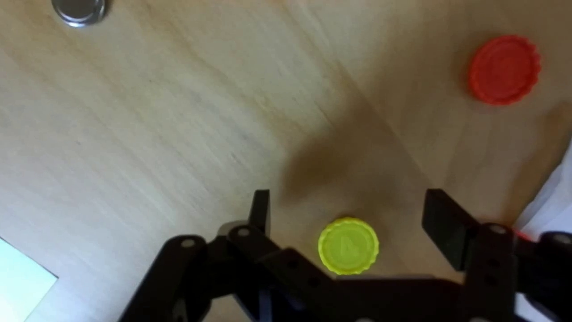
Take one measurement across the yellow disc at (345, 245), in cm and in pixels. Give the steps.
Physical size ≈ 3.3 cm
Opposite edges: (317, 245), (379, 245)
Apparent size = 379 − 317 = 62 px
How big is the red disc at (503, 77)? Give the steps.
Physical size ≈ 3.2 cm
Opposite edges: (503, 35), (503, 104)
Apparent size = 104 − 35 = 69 px
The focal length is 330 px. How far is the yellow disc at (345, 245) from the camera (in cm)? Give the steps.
Depth = focal length × physical size / apparent size = 330 × 3.3 / 62 = 17.6 cm
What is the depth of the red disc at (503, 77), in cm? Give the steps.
Depth = focal length × physical size / apparent size = 330 × 3.2 / 69 = 15.3 cm
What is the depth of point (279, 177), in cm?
17.1
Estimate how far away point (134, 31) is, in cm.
15.4
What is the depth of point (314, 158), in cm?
16.9
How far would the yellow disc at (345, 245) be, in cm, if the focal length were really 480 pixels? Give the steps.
Depth = focal length × physical size / apparent size = 480 × 3.3 / 62 = 25.5 cm
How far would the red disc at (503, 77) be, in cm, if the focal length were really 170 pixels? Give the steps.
Depth = focal length × physical size / apparent size = 170 × 3.2 / 69 = 7.9 cm
